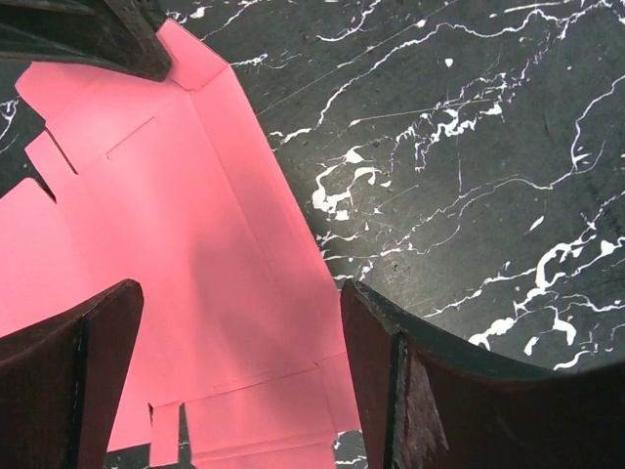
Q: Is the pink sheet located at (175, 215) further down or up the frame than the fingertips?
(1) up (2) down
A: 1
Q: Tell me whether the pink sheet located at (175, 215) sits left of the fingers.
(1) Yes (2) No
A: 1
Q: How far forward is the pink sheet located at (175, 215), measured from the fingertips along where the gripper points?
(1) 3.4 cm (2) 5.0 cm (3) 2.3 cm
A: 2
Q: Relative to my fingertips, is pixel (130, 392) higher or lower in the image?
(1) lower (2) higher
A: 1
